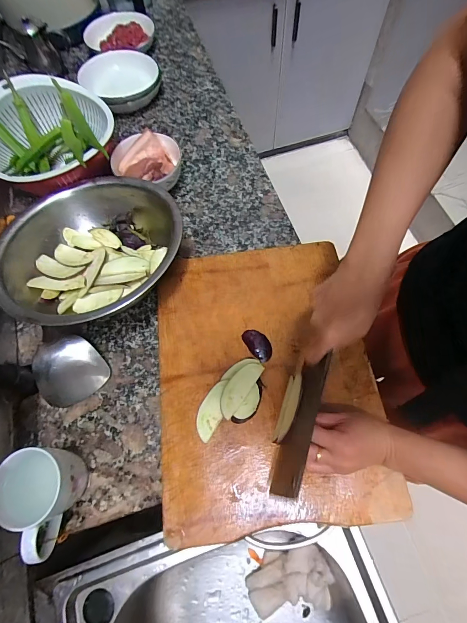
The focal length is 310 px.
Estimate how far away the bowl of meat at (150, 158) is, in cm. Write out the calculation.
Edges: (113, 151), (180, 172)
True size ≈ 13.2 cm
Size in pixels = √((180 - 113)² + (172 - 151)²) = 70 px
Depth = focal length · true size / size in pixels = 310 · 13.2 / 70 = 58.5 cm
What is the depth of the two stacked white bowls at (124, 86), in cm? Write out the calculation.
Edges: (77, 80), (161, 80)
True size ≈ 18.9 cm
Size in pixels = 161 - 77 = 84 px
Depth = focal length · true size / size in pixels = 310 · 18.9 / 84 = 69.8 cm
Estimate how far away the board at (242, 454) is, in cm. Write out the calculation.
Edges: (285, 246), (285, 524)
True size ≈ 38.7 cm
Size in pixels = 524 - 246 = 278 px
Depth = focal length · true size / size in pixels = 310 · 38.7 / 278 = 43.2 cm
